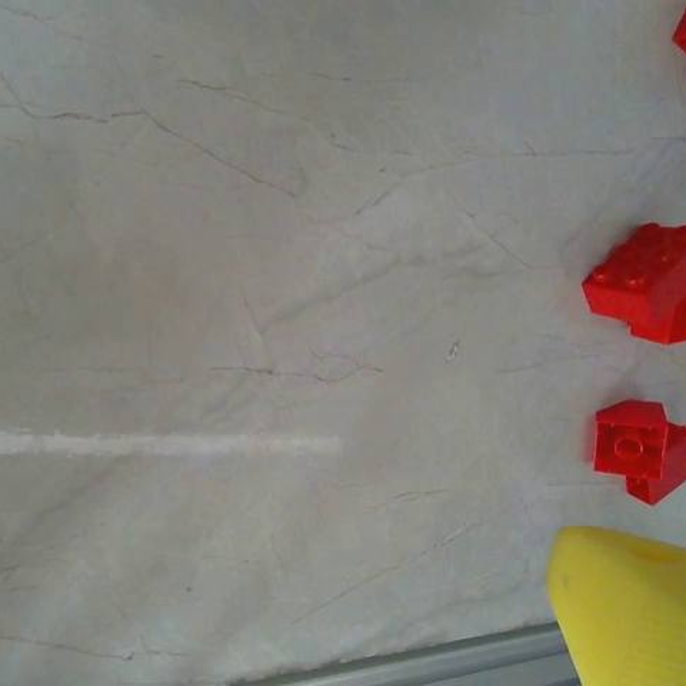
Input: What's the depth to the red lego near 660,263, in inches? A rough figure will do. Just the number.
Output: 10
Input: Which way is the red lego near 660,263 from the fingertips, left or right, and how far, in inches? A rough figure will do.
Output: right 7
